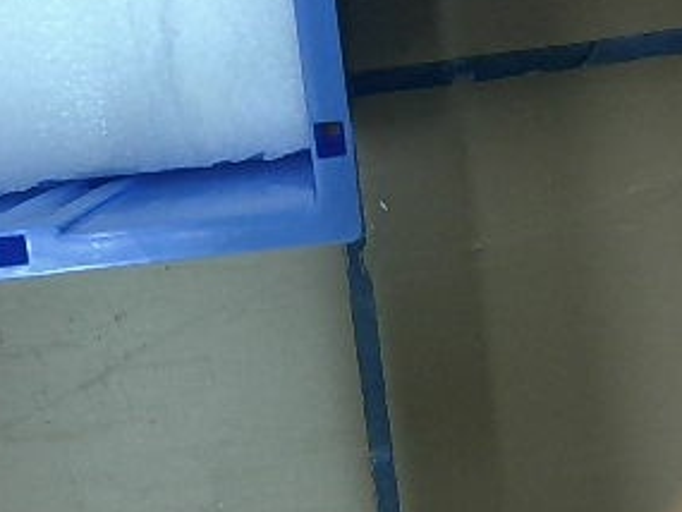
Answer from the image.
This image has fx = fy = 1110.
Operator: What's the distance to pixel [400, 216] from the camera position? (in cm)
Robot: 44.7 cm
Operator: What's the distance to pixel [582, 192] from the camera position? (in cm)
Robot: 44.7 cm
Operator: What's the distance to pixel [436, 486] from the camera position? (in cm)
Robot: 46.6 cm
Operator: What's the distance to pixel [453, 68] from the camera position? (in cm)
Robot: 43.8 cm
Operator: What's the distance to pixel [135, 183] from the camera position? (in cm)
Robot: 40.1 cm
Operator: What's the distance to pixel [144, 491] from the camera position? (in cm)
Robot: 46.4 cm
